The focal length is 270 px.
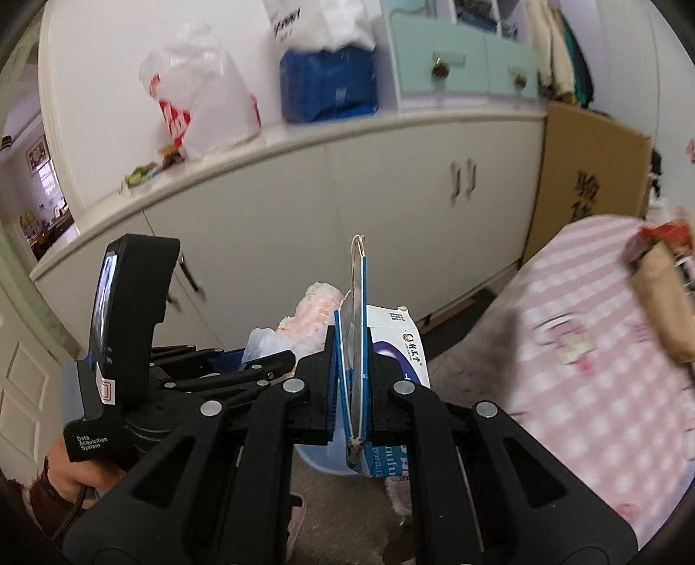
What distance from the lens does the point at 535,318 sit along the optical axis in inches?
6.21

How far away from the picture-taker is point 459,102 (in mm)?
672

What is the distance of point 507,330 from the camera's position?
187 millimetres

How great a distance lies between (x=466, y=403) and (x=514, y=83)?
3.489 feet

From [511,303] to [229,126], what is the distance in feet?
2.047

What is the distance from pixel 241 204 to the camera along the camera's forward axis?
48.0cm

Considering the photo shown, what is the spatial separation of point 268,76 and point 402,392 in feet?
3.195

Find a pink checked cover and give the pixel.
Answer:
[586, 347]

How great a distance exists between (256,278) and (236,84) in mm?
465

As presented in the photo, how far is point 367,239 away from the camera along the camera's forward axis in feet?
2.171

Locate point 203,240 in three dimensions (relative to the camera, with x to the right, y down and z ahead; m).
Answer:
(-0.293, -0.054, 0.479)

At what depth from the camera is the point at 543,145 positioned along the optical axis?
78.5 centimetres

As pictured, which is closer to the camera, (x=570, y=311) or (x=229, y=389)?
(x=229, y=389)

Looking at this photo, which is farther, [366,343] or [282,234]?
[282,234]

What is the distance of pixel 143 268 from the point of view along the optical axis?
0.090m

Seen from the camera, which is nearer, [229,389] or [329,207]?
[229,389]

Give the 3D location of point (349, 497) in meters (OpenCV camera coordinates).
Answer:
(-0.002, 0.663, 0.559)

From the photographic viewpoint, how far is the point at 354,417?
3.34 inches
